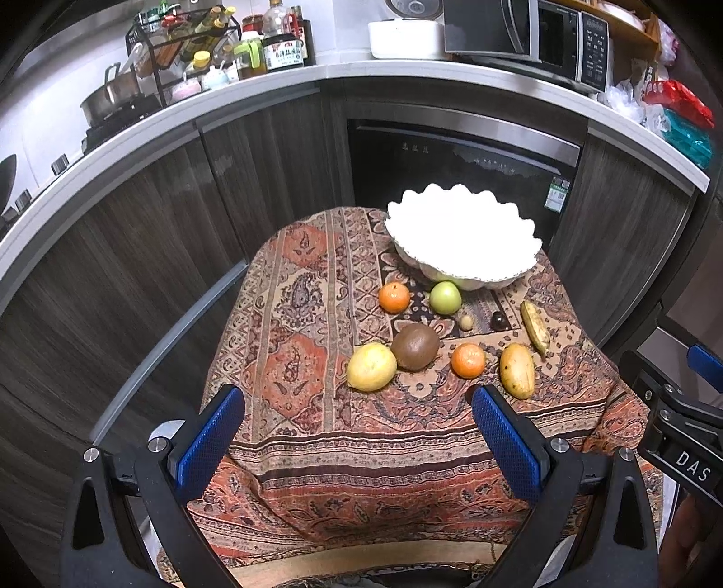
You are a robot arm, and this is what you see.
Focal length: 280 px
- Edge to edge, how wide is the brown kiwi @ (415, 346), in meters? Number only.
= 0.061
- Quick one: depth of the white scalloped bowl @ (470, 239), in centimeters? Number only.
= 50.7
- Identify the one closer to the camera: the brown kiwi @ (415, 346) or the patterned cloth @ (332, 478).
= patterned cloth
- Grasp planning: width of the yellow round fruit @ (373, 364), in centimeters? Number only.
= 5.3
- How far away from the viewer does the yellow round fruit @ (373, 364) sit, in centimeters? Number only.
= 31.2
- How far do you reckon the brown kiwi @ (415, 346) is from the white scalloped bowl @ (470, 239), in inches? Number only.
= 11.6
